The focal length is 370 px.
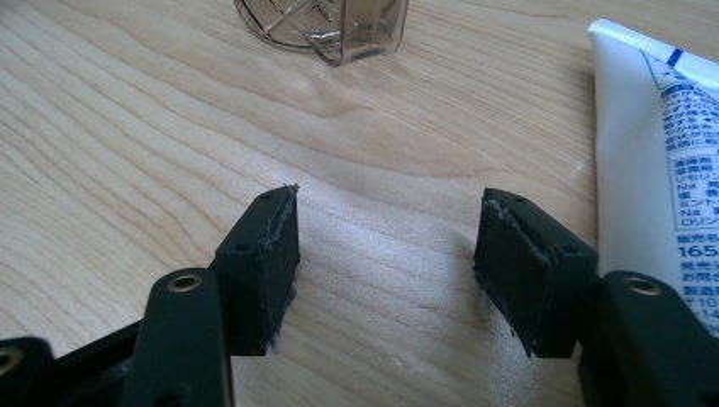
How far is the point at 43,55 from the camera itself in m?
0.149

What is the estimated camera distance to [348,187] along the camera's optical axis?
119 millimetres

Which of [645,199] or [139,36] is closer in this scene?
[645,199]

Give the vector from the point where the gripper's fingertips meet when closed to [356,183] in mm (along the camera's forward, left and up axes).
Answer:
(7, 9, 15)

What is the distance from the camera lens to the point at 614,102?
11.8 centimetres

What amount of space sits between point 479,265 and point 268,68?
0.355 ft

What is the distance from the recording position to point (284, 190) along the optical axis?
0.091 metres

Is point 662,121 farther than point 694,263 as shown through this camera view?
Yes

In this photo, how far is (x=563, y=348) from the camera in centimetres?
7.2

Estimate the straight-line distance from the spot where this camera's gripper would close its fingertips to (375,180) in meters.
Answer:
0.018

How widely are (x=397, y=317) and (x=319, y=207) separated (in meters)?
0.041

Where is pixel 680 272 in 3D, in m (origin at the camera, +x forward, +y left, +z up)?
(0.073, -0.064, -0.013)

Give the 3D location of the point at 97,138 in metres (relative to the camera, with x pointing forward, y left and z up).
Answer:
(0.128, 0.091, 0.023)

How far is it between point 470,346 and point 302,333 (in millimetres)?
44

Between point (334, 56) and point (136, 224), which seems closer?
point (136, 224)

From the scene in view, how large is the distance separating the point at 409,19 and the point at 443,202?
0.093 m

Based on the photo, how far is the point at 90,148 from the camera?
126mm

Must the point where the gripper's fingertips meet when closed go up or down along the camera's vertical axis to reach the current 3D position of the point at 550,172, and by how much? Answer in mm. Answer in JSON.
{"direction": "up", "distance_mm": 19}

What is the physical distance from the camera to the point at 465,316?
0.100 meters

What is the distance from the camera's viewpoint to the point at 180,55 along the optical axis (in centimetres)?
15.0

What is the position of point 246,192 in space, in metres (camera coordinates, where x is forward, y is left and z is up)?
(0.118, 0.036, 0.004)

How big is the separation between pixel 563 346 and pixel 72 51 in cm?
19.9

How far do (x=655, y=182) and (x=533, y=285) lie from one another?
0.155 ft

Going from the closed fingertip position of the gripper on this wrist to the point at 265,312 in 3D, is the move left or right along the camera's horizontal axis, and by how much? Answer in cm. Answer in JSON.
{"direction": "left", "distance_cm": 2.6}

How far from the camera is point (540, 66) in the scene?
149 millimetres

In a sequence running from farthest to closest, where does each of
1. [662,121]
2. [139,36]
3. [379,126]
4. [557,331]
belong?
1. [139,36]
2. [379,126]
3. [662,121]
4. [557,331]

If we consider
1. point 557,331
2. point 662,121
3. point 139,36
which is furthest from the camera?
point 139,36
